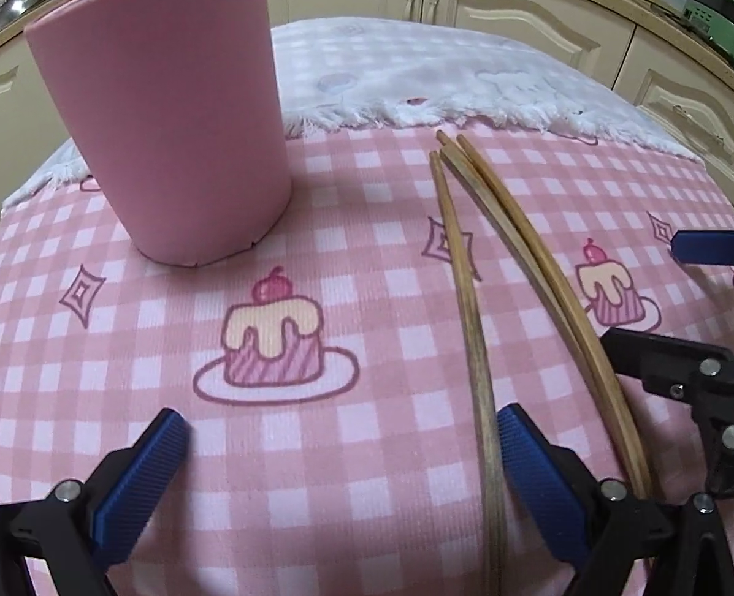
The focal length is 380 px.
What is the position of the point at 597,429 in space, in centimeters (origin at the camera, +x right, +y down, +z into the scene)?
(8.5, 4.7, 11.3)

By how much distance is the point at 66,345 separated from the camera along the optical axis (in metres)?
0.117

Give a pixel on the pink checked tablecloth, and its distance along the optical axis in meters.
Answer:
(323, 507), 0.098 meters

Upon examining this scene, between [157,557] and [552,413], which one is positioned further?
[552,413]

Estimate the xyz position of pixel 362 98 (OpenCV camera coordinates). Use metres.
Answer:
(-0.001, -0.120, 0.204)

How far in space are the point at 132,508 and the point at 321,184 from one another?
0.485 ft

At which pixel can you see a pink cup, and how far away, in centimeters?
[170, 115], 8.7 centimeters

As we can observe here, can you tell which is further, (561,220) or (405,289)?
(561,220)

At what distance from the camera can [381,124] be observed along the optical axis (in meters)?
0.192

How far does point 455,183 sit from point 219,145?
0.111 metres

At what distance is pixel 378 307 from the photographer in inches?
5.31

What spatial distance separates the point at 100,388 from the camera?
110 mm

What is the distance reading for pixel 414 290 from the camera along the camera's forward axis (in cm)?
13.9

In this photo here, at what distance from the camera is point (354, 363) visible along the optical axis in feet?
0.404

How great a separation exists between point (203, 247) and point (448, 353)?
9.8 centimetres

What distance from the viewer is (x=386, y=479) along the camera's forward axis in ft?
0.341

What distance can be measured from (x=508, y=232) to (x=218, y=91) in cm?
12.5

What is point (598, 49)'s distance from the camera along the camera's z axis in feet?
1.598

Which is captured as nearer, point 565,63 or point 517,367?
point 517,367
